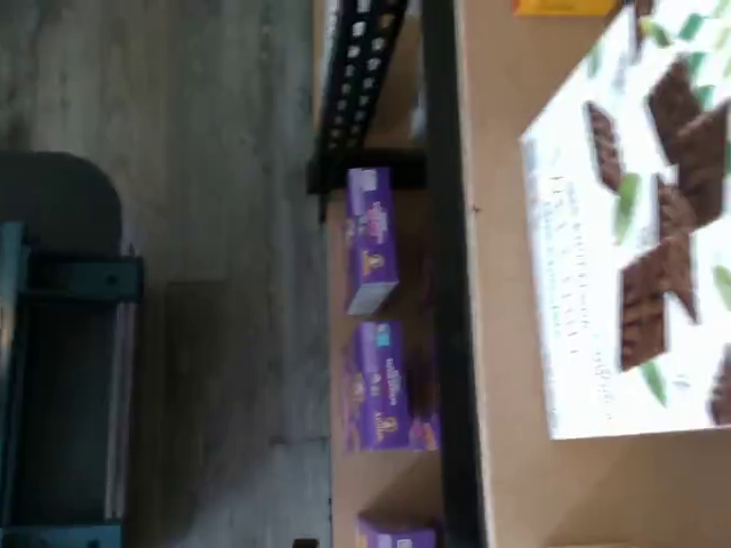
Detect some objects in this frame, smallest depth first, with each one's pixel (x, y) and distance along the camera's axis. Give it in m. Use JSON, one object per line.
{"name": "black perforated metal post", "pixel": [367, 33], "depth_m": 0.673}
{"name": "purple box", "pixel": [376, 411], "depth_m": 0.743}
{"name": "purple box", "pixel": [372, 275], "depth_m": 0.778}

